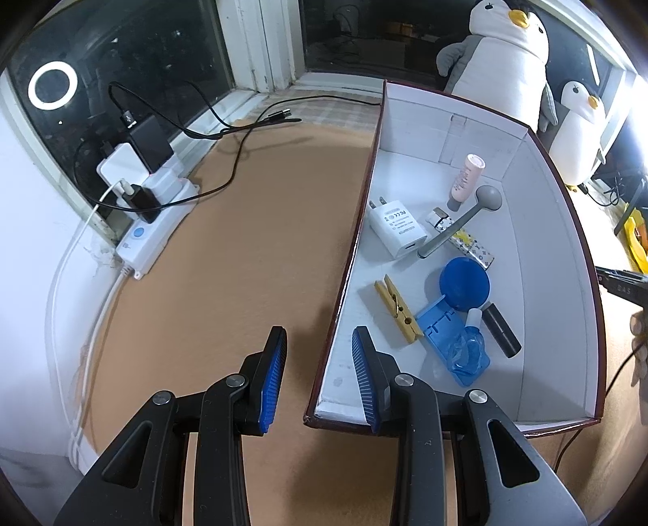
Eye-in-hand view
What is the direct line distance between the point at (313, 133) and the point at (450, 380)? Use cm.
Approximately 34.7 centimetres.
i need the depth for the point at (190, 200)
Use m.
Approximately 0.260 metres.
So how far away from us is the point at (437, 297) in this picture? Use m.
Approximately 0.203 metres.
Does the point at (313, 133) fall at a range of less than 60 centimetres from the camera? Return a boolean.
True
